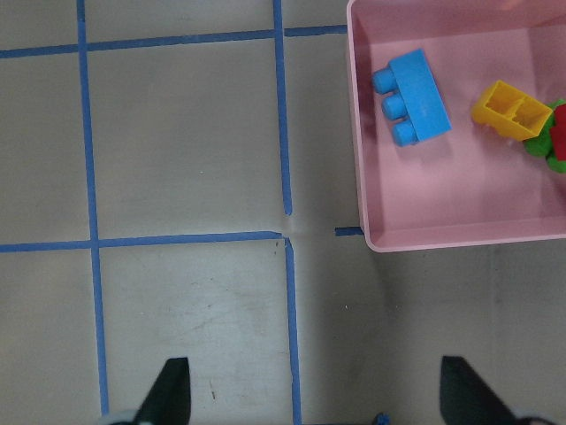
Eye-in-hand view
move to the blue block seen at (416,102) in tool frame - right 0.128 meters; up 0.146 meters; forward 0.307 meters
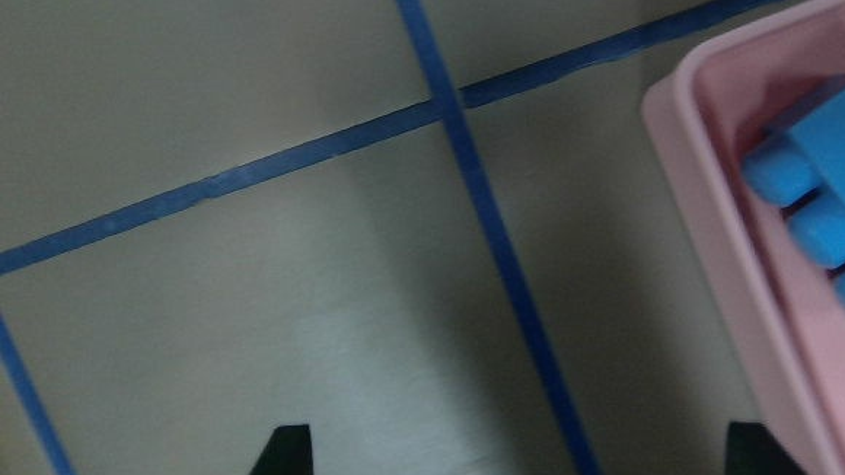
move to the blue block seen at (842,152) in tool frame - right 0.128 meters; up 0.060 meters; forward 0.105 meters
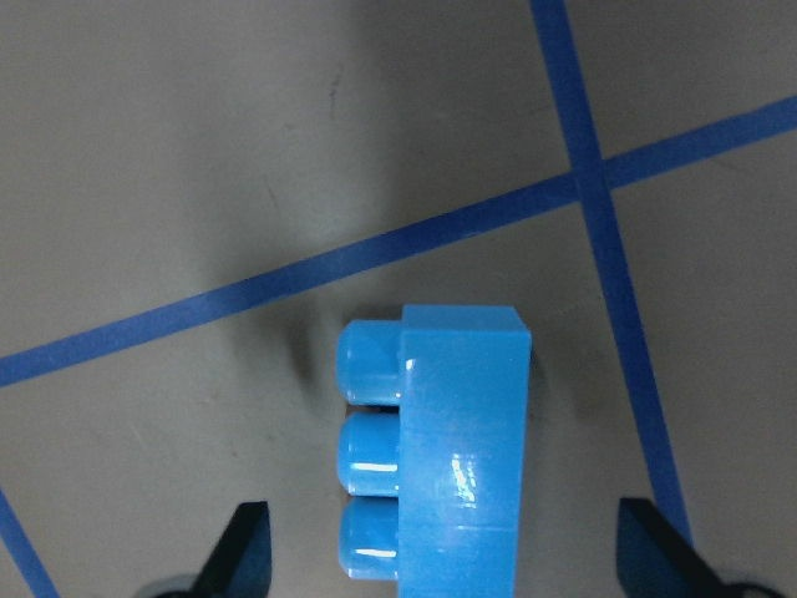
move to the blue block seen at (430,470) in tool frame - left 0.004 meters; up 0.003 meters; forward 0.019 meters
